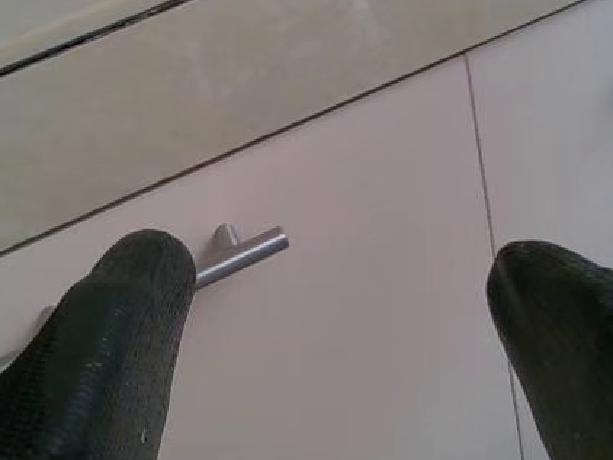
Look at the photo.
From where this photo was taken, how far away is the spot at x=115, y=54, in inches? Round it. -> 9 inches
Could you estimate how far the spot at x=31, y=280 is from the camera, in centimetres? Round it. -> 27 centimetres
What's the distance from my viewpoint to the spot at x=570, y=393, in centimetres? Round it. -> 8 centimetres
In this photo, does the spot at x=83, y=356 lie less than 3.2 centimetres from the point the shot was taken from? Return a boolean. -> false
